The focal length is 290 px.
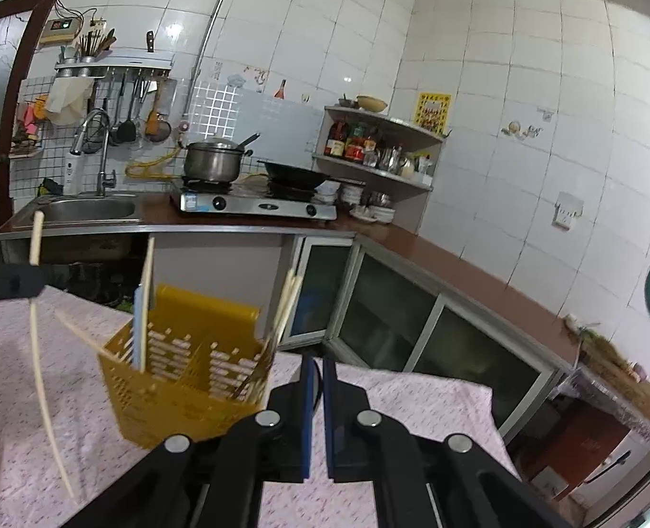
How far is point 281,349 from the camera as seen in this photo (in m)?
1.451

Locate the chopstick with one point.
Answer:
[39, 382]

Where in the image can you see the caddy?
(182, 377)

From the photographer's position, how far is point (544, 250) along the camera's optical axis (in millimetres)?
1154

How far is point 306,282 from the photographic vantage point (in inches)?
53.55

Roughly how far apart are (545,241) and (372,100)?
3.885 feet

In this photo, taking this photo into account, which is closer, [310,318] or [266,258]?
[266,258]

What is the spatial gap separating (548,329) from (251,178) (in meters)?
1.590

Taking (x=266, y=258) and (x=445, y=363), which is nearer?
(x=445, y=363)

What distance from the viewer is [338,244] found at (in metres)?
1.362

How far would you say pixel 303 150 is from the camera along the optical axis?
1.699 meters

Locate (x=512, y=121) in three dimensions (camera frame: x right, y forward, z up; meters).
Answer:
(1.020, 1.221, 0.791)

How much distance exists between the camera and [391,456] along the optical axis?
59mm

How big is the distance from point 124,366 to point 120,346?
0.048m

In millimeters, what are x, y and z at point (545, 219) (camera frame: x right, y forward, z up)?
(1091, 1145, 242)

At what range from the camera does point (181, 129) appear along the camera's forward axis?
3.800 ft

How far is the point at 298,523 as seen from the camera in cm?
20.3

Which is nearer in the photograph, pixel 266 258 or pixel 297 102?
pixel 266 258

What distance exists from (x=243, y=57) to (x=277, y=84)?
0.852 feet
